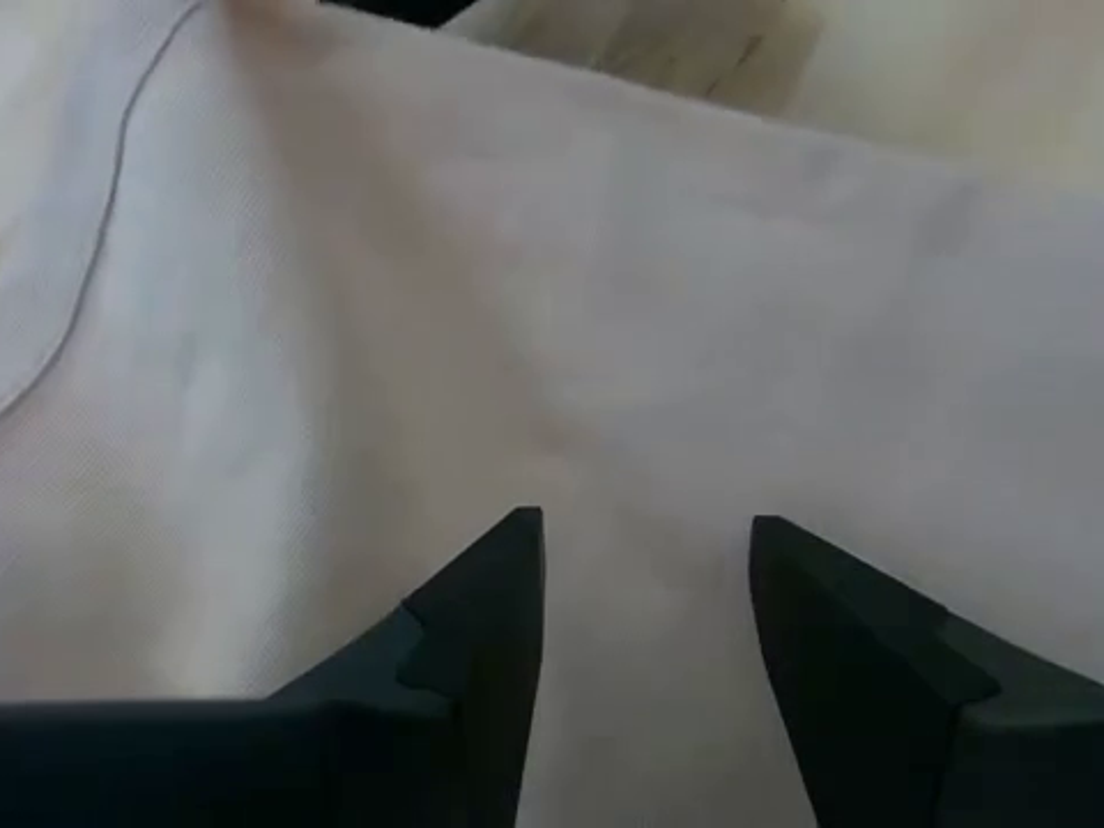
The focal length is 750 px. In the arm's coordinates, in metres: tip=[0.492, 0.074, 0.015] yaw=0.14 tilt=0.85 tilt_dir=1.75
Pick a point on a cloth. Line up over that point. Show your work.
Cloth: at (426, 284)
Spot straight below the gripper: (648, 557)
Gap right in the picture ≈ -0.039 m
Gap up in the picture ≈ 0.051 m
Picture right, in the arm's axes = (cos(yaw), sin(yaw)) = (cos(0.14), sin(0.14)) = (0.990, 0.140)
Picture up, in the arm's axes = (-sin(yaw), cos(yaw)) = (-0.140, 0.990)
Move = gap right * picture right + gap up * picture up = -0.039 * (0.990, 0.140) + 0.051 * (-0.140, 0.990) = (-0.046, 0.045) m
Target = tip + move = (0.492, 0.074) + (-0.046, 0.045) = (0.446, 0.119) m
Distance to move = sqrt((-0.046)^2 + 0.045^2) = 0.064 m
Lined up to begin with (within 0.02 m)? 0.064 >= 0.02, so no
